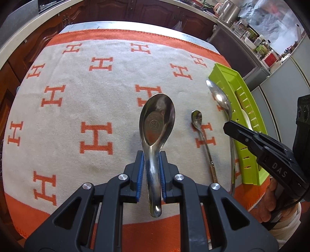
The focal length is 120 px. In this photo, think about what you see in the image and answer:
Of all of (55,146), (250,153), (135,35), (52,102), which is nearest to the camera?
(55,146)

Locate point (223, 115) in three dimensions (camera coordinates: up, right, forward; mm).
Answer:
(14, 161, 232)

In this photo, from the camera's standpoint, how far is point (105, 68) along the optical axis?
0.654ft

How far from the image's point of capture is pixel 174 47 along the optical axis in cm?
29.7

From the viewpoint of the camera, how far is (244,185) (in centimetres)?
17.3

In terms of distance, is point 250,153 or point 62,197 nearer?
point 62,197

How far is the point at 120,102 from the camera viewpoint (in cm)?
17.9

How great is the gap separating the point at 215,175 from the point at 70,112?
252 millimetres

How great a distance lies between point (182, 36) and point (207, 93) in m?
0.30

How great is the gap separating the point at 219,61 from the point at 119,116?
41.2 cm

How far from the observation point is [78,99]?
161 millimetres

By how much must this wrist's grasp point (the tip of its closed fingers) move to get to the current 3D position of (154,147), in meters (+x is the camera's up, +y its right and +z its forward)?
(0.009, 0.003, -0.012)

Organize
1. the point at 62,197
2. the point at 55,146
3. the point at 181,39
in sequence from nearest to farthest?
1. the point at 62,197
2. the point at 55,146
3. the point at 181,39

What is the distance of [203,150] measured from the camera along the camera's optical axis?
0.18 meters

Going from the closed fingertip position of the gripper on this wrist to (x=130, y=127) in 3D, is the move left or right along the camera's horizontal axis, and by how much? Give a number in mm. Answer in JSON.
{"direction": "left", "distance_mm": 31}

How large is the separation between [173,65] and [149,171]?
238 millimetres

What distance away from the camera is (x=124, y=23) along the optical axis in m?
0.32

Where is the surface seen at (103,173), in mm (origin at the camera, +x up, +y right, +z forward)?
(-66, -61, 131)

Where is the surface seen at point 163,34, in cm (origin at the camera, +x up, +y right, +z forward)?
(30.5, 4.1, 33.2)

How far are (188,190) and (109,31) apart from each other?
39.9 centimetres

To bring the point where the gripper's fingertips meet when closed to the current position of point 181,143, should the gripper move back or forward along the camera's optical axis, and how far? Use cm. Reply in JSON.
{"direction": "forward", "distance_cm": 4.7}

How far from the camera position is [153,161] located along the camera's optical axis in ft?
0.36

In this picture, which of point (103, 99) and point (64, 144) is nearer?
point (64, 144)

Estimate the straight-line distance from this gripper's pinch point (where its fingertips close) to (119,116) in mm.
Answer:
74

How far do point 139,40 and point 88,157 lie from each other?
0.31 metres

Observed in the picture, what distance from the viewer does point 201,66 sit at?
11.46 inches

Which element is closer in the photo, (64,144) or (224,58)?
(64,144)
